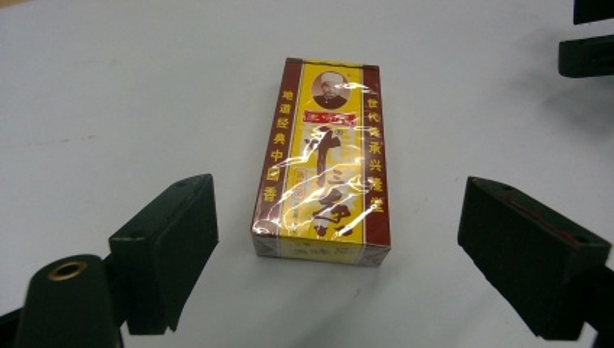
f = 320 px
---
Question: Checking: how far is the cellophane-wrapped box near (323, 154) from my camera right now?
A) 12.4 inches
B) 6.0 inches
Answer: B

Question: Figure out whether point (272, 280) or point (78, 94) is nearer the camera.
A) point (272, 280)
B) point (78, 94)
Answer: A

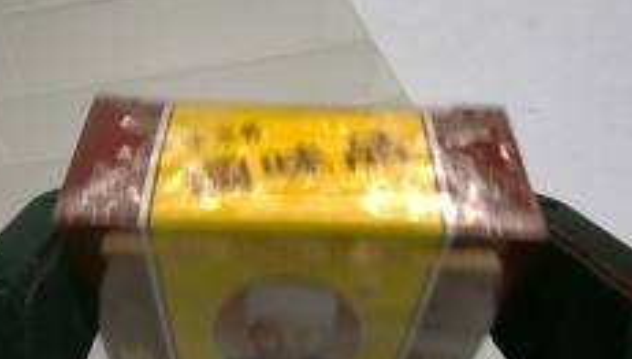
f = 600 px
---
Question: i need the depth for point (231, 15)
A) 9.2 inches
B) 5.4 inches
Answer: A

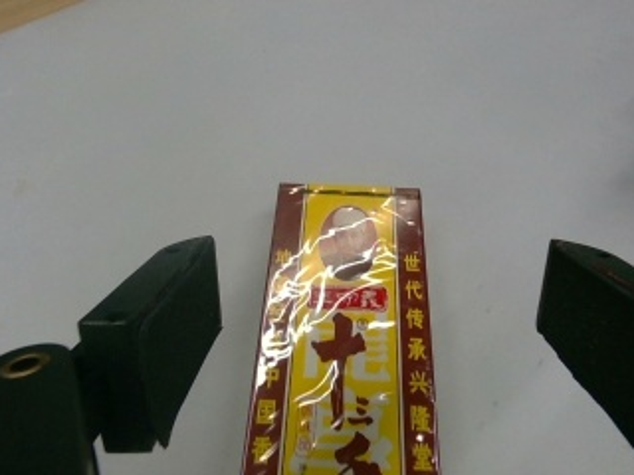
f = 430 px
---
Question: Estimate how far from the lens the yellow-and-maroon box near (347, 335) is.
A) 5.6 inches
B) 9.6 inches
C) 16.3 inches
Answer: A

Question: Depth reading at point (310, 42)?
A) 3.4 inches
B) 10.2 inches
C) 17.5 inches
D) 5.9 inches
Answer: B

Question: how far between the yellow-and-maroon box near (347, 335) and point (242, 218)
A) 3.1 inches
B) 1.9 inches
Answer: A

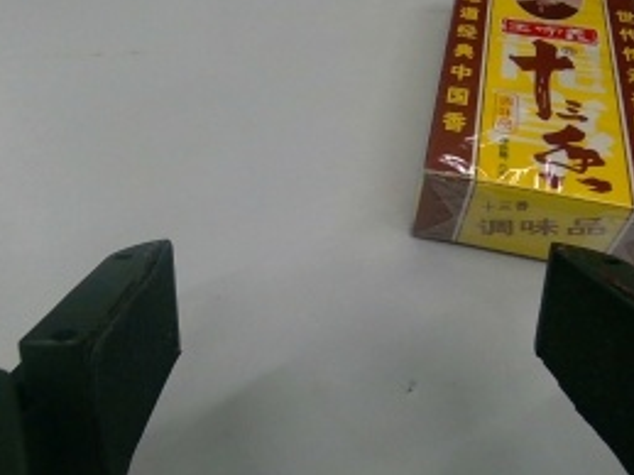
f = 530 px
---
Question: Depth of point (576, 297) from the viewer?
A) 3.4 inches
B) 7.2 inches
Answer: A

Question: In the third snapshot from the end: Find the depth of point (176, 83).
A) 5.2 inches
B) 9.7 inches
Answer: B

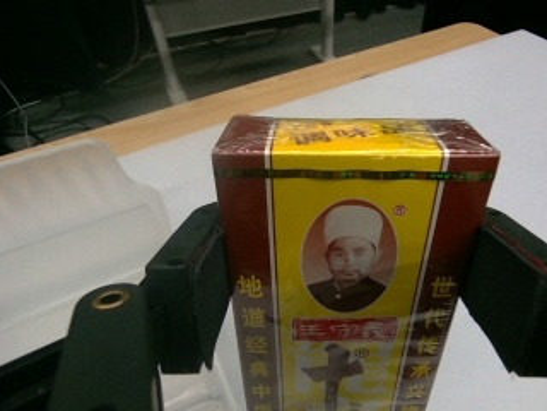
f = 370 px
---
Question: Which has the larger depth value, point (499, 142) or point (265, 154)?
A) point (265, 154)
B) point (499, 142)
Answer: B

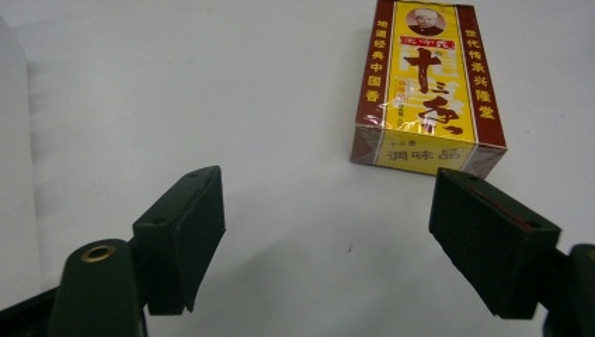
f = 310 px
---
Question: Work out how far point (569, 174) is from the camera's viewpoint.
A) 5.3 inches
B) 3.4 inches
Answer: A

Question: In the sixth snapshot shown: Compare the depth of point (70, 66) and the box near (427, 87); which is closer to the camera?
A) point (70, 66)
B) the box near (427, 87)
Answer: B

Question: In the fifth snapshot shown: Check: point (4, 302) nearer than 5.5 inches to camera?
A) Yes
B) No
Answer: B

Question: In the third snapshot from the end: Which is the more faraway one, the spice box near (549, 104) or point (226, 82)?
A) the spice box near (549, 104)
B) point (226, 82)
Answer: B

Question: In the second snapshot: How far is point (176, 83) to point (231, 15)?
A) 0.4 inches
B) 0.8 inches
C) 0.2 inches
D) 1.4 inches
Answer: D

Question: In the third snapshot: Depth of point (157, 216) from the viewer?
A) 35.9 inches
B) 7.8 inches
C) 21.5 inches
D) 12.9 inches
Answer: B

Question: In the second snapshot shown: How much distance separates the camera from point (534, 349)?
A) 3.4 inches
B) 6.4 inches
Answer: A

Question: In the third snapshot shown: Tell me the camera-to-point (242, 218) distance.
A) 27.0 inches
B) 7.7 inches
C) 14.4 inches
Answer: B

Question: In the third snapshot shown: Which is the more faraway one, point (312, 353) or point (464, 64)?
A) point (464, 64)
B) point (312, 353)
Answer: A

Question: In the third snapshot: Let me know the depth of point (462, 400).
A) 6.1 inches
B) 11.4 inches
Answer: A

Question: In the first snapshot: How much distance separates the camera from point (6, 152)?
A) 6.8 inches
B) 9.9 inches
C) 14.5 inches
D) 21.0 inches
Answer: A

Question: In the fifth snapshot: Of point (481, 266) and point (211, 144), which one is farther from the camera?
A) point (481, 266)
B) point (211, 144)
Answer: B

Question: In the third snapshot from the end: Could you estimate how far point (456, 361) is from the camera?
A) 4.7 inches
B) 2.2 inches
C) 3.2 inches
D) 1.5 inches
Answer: A

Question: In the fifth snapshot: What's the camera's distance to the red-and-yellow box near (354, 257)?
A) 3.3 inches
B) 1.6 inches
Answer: A

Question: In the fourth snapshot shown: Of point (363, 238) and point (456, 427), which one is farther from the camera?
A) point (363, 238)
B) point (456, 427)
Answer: A

